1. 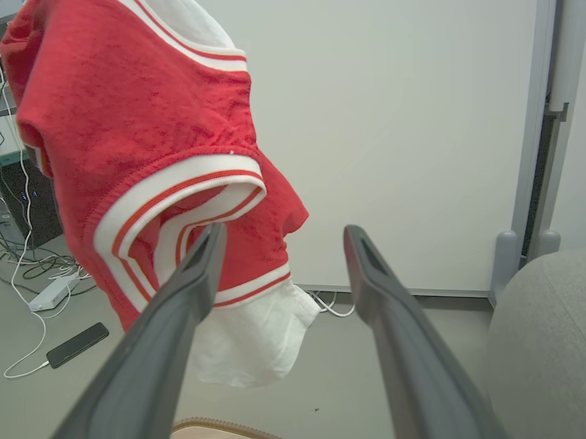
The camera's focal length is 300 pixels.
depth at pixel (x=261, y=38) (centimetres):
61.1
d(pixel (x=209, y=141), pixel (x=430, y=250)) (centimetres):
68.5
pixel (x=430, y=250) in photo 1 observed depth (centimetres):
71.9
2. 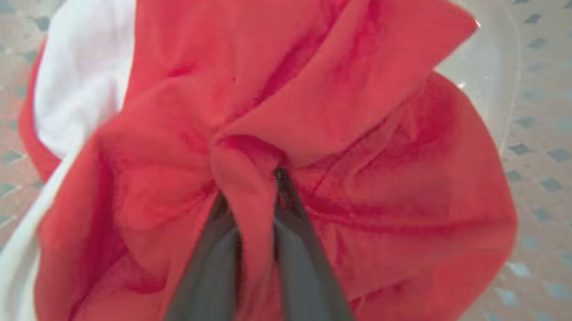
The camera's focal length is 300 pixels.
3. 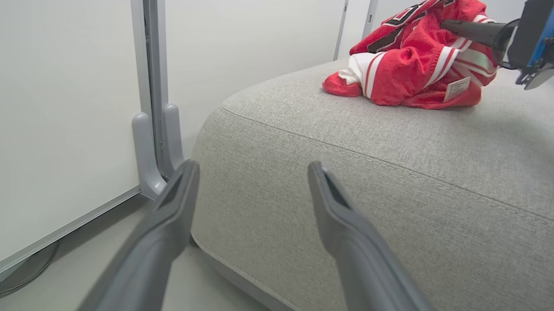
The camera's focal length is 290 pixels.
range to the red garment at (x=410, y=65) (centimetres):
31.7
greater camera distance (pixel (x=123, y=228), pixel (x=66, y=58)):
pixel (x=123, y=228)
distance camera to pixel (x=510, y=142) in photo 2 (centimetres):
13.4
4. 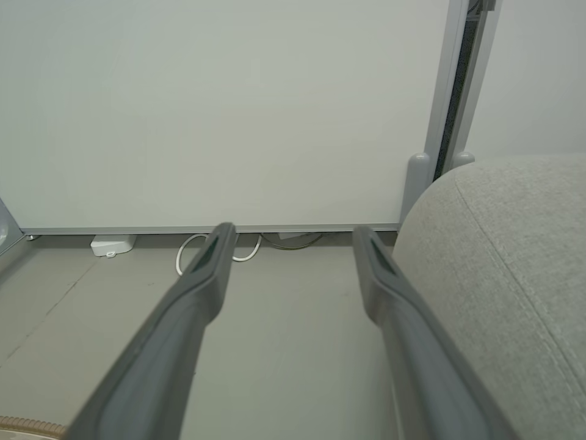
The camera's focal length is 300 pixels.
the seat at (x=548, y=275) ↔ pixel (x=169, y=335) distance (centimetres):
20.0
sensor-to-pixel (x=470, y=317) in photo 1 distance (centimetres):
76.7
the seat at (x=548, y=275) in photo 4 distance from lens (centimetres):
16.5
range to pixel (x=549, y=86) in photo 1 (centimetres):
53.6
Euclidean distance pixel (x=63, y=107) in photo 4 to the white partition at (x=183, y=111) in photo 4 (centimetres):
23.5
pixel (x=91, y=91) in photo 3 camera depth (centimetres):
46.4
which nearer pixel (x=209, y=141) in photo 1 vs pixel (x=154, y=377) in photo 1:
pixel (x=154, y=377) in photo 1
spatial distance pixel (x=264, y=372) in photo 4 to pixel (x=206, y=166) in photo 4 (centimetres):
39.7
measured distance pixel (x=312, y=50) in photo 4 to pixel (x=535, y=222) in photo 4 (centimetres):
41.3
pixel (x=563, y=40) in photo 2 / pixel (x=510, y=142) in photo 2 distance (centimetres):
4.3
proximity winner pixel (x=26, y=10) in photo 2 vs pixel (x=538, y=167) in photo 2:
pixel (x=26, y=10) in photo 2
